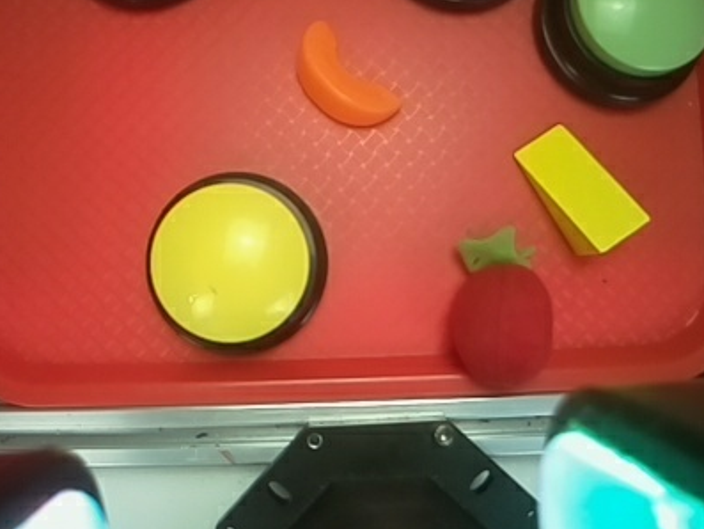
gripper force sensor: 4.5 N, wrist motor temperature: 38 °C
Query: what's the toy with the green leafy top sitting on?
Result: the red tray
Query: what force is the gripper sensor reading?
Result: 4.5 N
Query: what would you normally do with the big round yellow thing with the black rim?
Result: press it like a button
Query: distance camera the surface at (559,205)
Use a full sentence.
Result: As far as I can tell, the surface at (559,205) is 28.3 centimetres from the camera.
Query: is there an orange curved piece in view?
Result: yes, there's a curved orange piece on the tray.
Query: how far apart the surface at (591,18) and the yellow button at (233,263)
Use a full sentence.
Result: The vector from the surface at (591,18) to the yellow button at (233,263) has a length of 19.8 centimetres.
